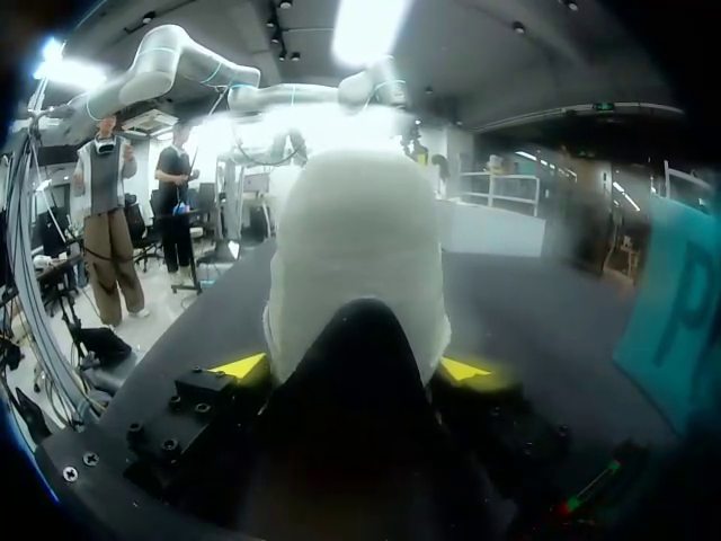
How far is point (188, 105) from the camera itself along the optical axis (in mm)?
3125

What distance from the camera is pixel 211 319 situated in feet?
0.61

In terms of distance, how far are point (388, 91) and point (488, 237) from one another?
49.2 cm

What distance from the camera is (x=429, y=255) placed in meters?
0.08

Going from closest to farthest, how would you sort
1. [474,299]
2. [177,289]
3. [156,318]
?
[474,299], [156,318], [177,289]

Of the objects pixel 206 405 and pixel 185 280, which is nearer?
pixel 206 405

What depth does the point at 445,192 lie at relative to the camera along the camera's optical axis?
15.135ft

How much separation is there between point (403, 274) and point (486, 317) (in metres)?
0.18

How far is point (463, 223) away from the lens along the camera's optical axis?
0.42 m

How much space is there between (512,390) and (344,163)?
95 mm

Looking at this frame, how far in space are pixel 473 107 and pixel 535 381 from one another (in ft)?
17.52

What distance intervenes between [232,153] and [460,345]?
196.5 cm

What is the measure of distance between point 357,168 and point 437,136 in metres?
5.36

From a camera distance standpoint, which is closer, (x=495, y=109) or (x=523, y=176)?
(x=523, y=176)

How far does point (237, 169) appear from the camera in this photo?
5.667ft

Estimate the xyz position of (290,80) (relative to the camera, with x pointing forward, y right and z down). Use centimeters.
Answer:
(315.9, -113.5, -350.0)

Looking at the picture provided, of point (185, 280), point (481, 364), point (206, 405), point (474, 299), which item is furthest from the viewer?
point (185, 280)

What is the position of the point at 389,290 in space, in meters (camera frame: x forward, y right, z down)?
(0.072, 0.011, 0.005)

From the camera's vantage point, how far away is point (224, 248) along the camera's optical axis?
1.78 meters

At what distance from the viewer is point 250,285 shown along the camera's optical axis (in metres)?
0.26

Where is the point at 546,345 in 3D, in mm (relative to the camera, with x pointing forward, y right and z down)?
(153, 173, 64)

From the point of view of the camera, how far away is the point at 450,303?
0.24 meters

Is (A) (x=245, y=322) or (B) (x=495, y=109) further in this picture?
(B) (x=495, y=109)
